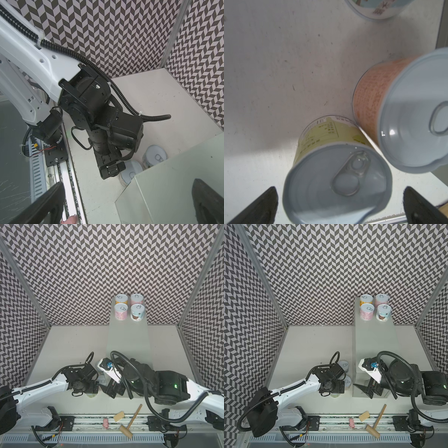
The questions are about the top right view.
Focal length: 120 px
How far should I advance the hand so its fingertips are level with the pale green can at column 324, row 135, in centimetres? about 1.0 centimetres
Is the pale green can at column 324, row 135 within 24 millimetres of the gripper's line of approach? no
